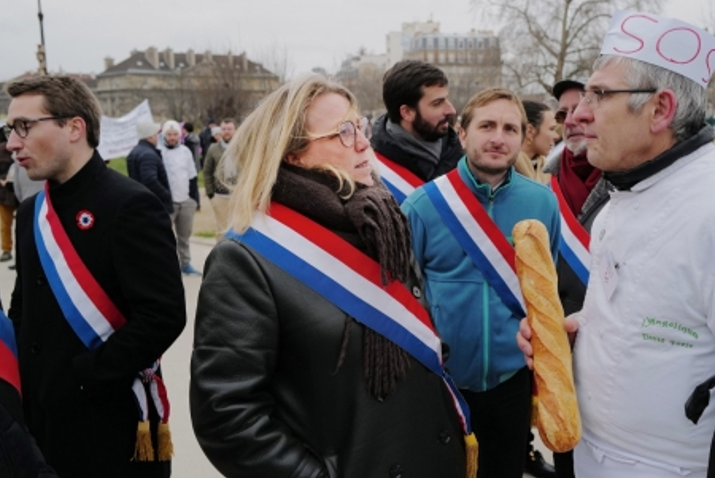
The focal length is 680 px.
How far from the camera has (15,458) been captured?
150 cm

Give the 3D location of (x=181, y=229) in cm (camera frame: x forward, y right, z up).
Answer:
(968, -244, 13)

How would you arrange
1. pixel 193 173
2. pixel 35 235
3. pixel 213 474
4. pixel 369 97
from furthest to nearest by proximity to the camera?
pixel 369 97 → pixel 193 173 → pixel 213 474 → pixel 35 235

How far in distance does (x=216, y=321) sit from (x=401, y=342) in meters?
0.52

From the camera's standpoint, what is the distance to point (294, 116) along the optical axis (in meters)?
2.03

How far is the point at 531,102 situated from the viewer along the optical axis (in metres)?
4.62

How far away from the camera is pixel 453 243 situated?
3.02m

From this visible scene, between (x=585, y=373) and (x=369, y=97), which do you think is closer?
(x=585, y=373)

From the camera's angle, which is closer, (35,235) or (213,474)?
(35,235)

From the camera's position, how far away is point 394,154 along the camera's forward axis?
13.3 feet

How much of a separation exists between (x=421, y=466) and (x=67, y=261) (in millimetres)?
1588

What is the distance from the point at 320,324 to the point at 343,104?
2.28ft

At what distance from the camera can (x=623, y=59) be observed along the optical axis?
1832 millimetres

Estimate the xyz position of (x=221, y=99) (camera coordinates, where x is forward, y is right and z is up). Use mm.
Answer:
(37054, -7225, 7471)

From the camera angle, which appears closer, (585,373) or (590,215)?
(585,373)

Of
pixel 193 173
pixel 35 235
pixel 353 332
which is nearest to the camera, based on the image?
pixel 353 332

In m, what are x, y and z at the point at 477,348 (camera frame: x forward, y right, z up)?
(2.94, 0.53, -0.48)

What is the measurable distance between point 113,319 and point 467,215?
5.04 feet

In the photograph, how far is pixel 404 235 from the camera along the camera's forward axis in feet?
6.69

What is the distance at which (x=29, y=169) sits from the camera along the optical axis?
281 centimetres

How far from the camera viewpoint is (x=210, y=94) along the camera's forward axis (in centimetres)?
3857

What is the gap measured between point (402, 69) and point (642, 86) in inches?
89.9

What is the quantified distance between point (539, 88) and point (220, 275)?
35.0 m
